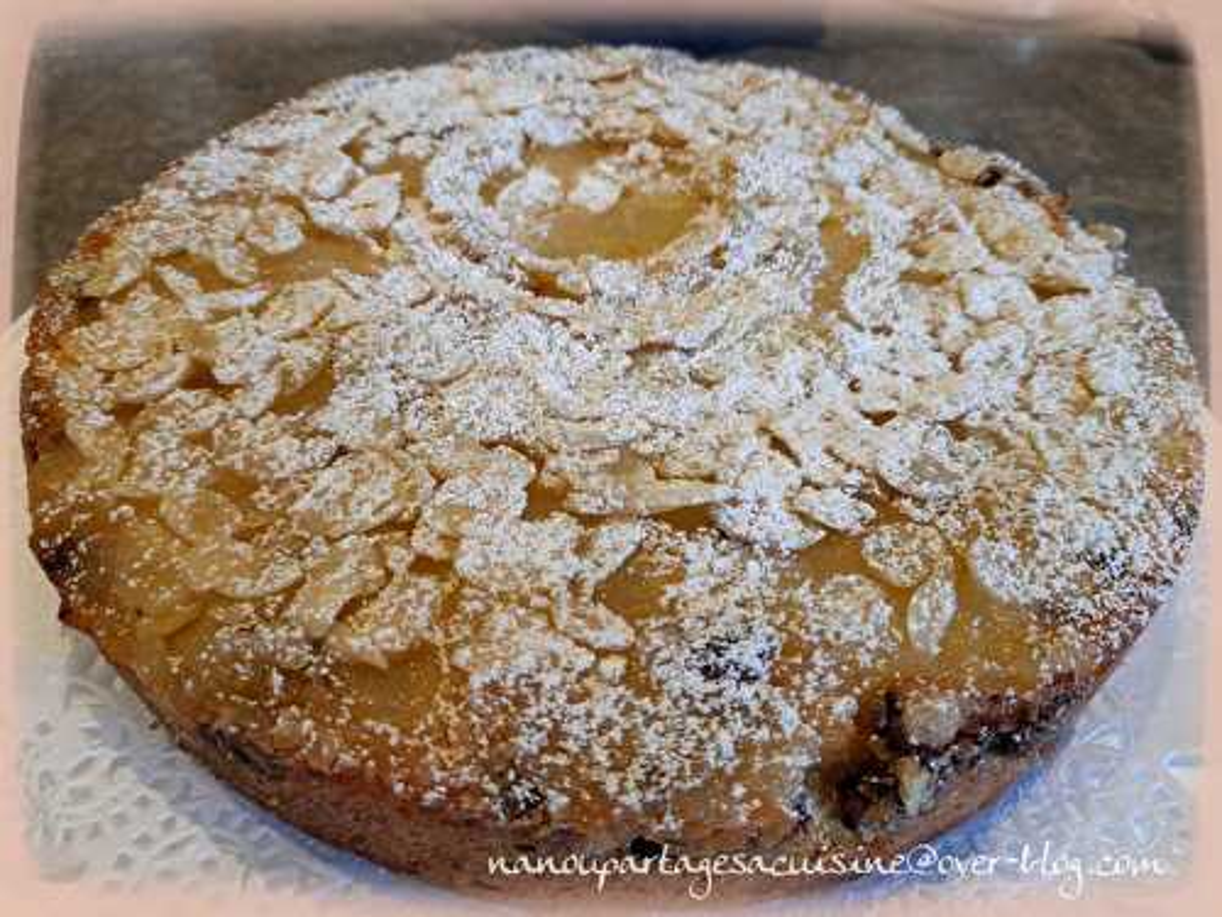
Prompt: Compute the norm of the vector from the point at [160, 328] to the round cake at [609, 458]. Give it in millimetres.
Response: 103 millimeters

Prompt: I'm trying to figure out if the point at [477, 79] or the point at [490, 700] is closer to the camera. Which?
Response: the point at [490, 700]

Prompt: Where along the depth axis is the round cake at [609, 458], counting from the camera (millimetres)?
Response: 380 millimeters

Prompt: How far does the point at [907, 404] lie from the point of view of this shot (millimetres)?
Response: 397 millimeters

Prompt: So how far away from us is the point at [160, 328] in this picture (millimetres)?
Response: 406 millimeters

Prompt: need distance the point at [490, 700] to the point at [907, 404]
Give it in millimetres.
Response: 112 millimeters

